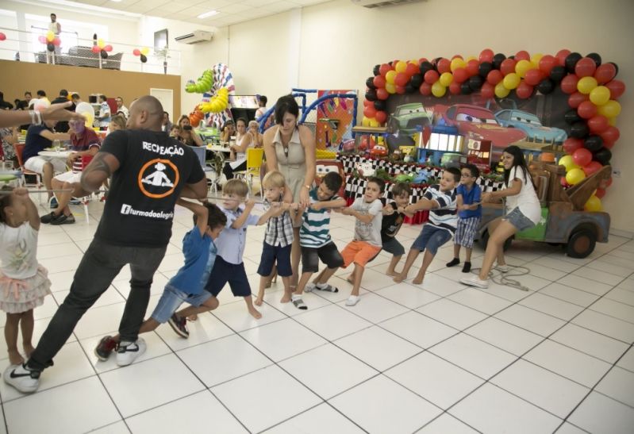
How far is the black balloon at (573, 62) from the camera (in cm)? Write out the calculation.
Edges: (578, 52), (568, 72)
Real size ≈ 29.7 cm
Size in the image = √((578 - 568)² + (72 - 52)²) = 22 px
Focal length ≈ 430 px
Distance = focal length × real size / size in the image = 430 × 29.7 / 22 = 580.5 cm
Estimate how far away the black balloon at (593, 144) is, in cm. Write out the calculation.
Edges: (583, 144), (603, 144)
Real size ≈ 27.7 cm
Size in the image = 603 - 583 = 20 px
Distance = focal length × real size / size in the image = 430 × 27.7 / 20 = 595.5 cm
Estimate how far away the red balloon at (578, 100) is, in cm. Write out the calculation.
Edges: (569, 106), (588, 95)
Real size ≈ 30.6 cm
Size in the image = √((588 - 569)² + (106 - 95)²) = 22 px
Distance = focal length × real size / size in the image = 430 × 30.6 / 22 = 598.1 cm
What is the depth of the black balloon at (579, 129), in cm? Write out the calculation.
Edges: (569, 131), (589, 131)
Real size ≈ 28.3 cm
Size in the image = 589 - 569 = 20 px
Distance = focal length × real size / size in the image = 430 × 28.3 / 20 = 608.5 cm
